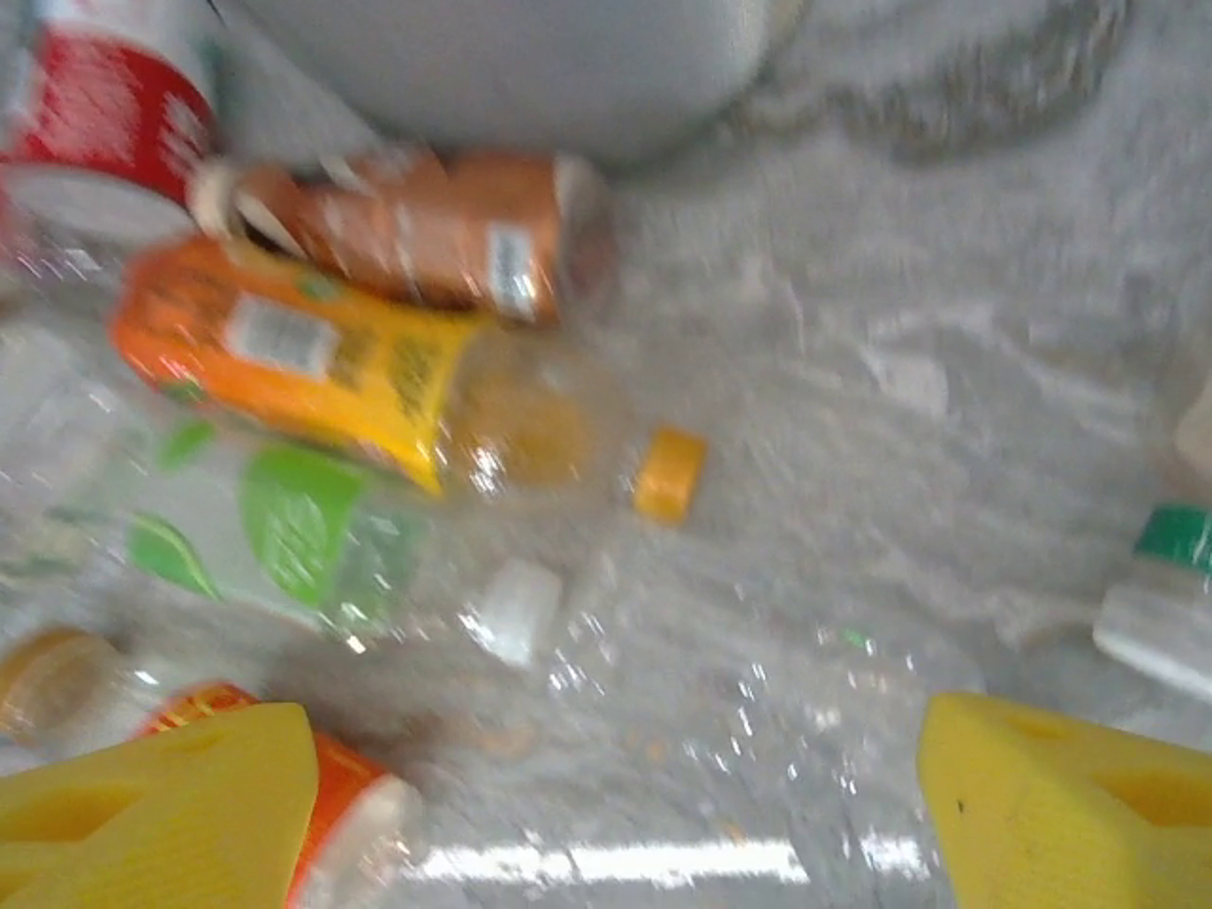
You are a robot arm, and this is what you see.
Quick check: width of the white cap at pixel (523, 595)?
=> 24 millimetres
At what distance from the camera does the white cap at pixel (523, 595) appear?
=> 234 millimetres
